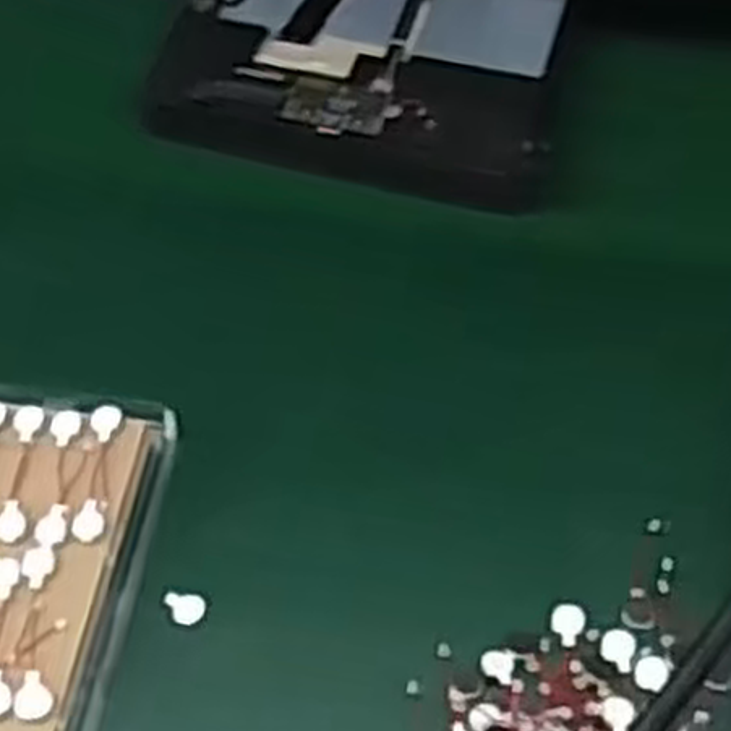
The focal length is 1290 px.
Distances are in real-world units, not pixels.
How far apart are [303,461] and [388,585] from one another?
5.5 centimetres

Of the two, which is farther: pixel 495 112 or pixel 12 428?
pixel 495 112

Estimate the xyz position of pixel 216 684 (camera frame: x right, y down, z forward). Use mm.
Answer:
(-42, 91, 375)

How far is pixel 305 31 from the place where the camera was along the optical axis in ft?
1.64

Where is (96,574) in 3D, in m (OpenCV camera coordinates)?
(-0.078, 0.060, 0.382)

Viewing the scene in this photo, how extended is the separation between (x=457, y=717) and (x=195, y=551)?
0.311 feet

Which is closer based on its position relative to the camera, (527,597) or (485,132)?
(527,597)

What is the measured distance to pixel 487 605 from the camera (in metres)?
0.38

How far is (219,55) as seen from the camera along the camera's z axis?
49.3 cm

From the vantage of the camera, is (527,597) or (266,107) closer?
(527,597)

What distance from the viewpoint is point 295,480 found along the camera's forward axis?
1.378ft

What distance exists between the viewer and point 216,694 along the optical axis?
37.4cm

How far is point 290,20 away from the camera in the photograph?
503mm

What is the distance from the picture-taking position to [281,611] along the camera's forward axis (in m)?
0.39

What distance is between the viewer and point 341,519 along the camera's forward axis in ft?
1.34

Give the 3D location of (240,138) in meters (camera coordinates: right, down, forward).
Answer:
(-0.045, -0.082, 0.468)

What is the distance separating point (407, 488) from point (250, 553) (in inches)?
2.14

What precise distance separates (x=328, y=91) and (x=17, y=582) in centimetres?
21.0

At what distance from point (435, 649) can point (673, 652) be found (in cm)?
6.9

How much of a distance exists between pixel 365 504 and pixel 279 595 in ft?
0.14

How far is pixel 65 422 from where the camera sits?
406 millimetres
